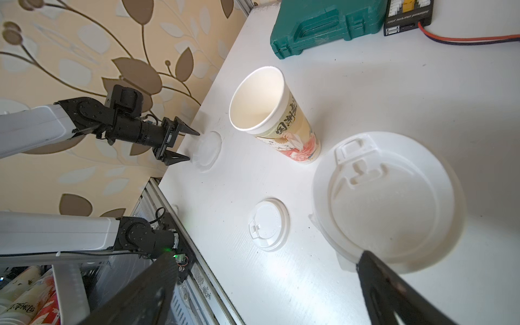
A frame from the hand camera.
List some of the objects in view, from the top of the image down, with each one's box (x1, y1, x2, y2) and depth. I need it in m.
1. green plastic case: [270, 0, 387, 59], 0.422 m
2. black electronic device: [384, 0, 434, 36], 0.322 m
3. paper cup: [229, 66, 321, 164], 0.254 m
4. white plastic lid: [191, 131, 222, 172], 0.549 m
5. white plastic lid: [312, 132, 466, 273], 0.116 m
6. white plastic lid: [248, 199, 289, 251], 0.342 m

